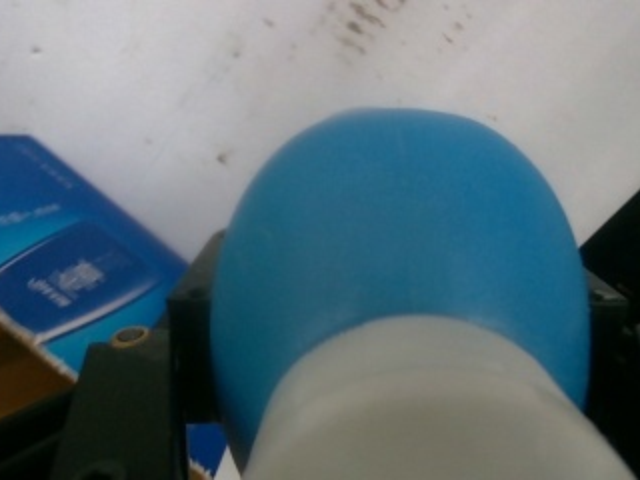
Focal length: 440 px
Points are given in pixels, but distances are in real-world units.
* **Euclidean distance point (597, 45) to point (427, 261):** 31.9 centimetres
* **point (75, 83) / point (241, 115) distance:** 12.6 centimetres
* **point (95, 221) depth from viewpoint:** 30.8 centimetres
